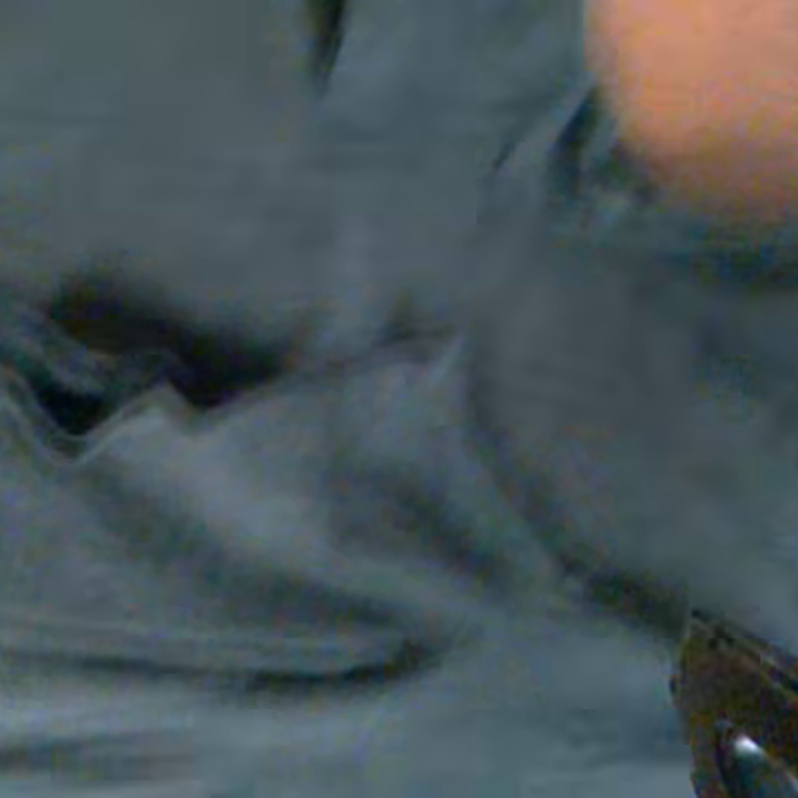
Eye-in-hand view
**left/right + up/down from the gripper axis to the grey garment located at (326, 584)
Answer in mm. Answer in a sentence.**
In the gripper's own frame, pointing the fingers straight at the grey garment located at (326, 584) calls for a shift of 3 millimetres left and 99 millimetres down.

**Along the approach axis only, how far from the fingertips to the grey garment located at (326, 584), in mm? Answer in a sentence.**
The forward offset of the grey garment located at (326, 584) from the gripper's fingertips along the gripper's axis is 130 millimetres.

